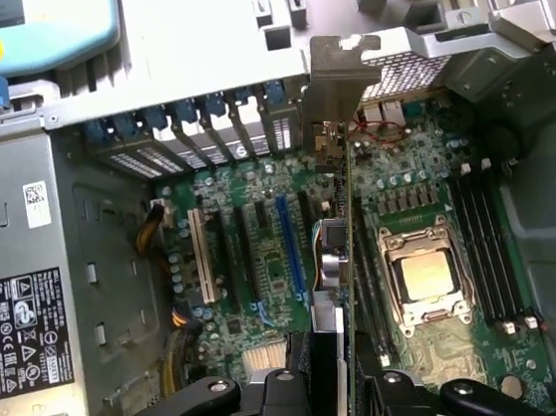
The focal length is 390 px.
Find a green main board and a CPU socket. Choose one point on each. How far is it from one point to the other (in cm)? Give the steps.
Green main board: pixel (445, 349), depth ≈ 35.5 cm
CPU socket: pixel (423, 267), depth ≈ 35.9 cm
Gap across the image ≈ 7.7 cm
Depth gap = 35.9 - 35.5 = 0.4 cm
Straight-line distance = √(gap across the image² + depth gap²) = √(7.7² + 0.4²) = 7.7 cm
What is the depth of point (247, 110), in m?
0.275
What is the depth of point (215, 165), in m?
0.381
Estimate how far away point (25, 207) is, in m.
0.226
